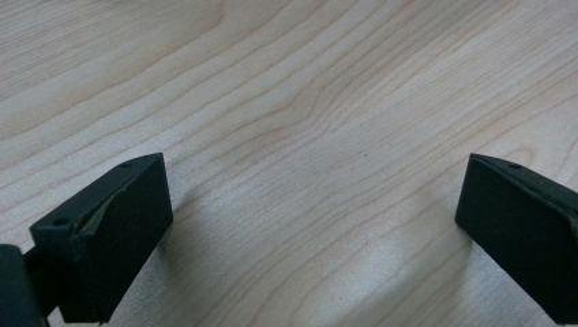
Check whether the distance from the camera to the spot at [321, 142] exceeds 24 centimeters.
No.
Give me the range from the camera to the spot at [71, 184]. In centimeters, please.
I'd say 12.5 centimeters.
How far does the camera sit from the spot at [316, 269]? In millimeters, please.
It's 113 millimeters away.
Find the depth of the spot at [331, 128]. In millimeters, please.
It's about 137 millimeters away.
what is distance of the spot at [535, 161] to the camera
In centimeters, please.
The depth is 13.2 centimeters.
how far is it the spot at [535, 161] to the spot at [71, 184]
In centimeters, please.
Best guess: 20.3 centimeters.
